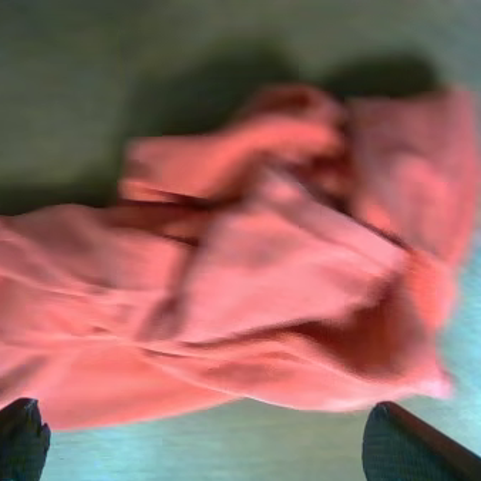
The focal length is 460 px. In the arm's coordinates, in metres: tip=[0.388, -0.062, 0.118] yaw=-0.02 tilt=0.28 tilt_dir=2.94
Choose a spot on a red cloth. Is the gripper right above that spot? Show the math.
Red cloth: at (254, 285)
Spot straight below the gripper: (272, 255)
Gap right in the picture: about -0.007 m
Gap up in the picture: about -0.013 m
Picture right, in the arm's axes = (cos(yaw), sin(yaw)) = (cos(-0.02), sin(-0.02)) = (1.000, -0.020)
Picture up, in the arm's axes = (-sin(yaw), cos(yaw)) = (0.020, 1.000)
Move = gap right * picture right + gap up * picture up = -0.007 * (1.000, -0.020) + (-0.013) * (0.020, 1.000) = (-0.007, -0.013) m
Goal = tip + move = (0.388, -0.062) + (-0.007, -0.013) = (0.381, -0.075) m
Length of the move = sqrt((-0.007)^2 + (-0.013)^2) = 0.015 m
Lined up (within 0.02 m)? 0.015 < 0.02, so yes
